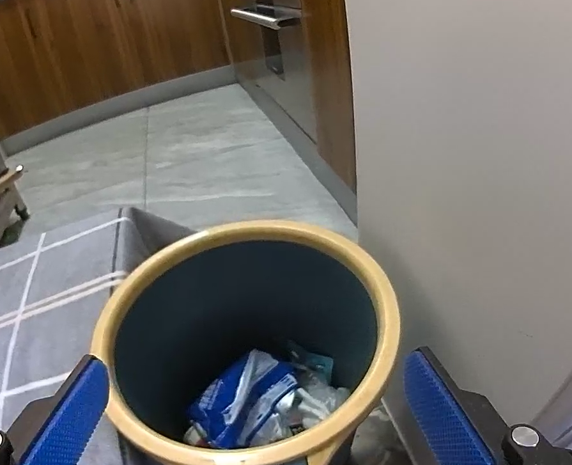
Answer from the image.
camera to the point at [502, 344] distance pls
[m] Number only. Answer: 0.226
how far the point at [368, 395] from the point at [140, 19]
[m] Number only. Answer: 1.764
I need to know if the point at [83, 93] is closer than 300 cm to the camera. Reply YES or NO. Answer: YES.
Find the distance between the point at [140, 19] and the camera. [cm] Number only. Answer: 147.6
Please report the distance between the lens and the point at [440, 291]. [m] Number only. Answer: 0.298
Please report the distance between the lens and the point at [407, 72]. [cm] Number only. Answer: 25.8
